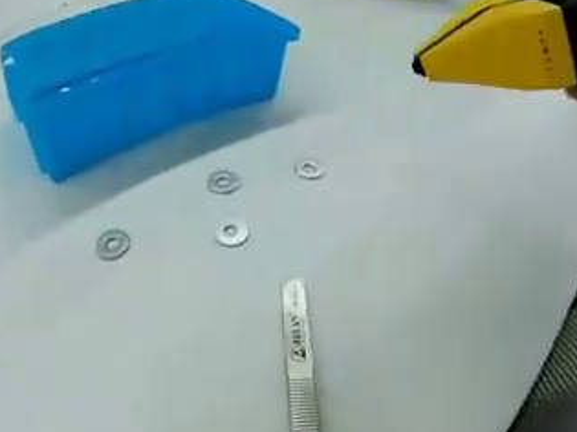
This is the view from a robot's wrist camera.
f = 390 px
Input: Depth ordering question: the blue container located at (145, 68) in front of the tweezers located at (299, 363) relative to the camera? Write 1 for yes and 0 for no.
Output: 0
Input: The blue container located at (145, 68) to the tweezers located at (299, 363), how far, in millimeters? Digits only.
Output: 157
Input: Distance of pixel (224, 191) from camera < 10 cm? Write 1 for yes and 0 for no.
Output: 0
